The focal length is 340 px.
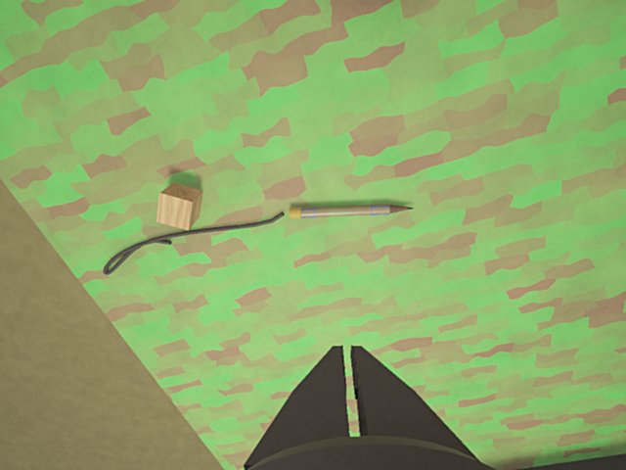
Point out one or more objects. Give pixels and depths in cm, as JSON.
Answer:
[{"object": "marker", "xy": [345, 211], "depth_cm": 36.5}, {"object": "block", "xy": [179, 206], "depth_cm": 34.7}]

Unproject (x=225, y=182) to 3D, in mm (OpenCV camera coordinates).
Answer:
(-96, -57, 369)

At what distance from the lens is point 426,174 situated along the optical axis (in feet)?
1.167

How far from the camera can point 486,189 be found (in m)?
0.360

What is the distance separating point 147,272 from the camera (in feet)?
1.401

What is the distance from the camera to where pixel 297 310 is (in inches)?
17.46

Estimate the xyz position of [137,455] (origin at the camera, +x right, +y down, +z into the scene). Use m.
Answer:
(-0.996, 1.252, 1.917)

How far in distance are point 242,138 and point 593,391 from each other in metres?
0.591

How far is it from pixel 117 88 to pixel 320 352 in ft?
1.300

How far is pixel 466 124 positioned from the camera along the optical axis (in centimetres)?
33.2

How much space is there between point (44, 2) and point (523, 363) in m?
0.677

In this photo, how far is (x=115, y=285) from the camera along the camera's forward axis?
0.438 m

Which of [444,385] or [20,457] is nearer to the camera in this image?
[444,385]

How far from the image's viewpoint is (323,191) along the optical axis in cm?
36.9

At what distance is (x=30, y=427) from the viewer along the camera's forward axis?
184.2 centimetres

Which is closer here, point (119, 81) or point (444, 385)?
point (119, 81)

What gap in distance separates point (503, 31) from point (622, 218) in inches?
9.64

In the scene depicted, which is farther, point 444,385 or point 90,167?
point 444,385
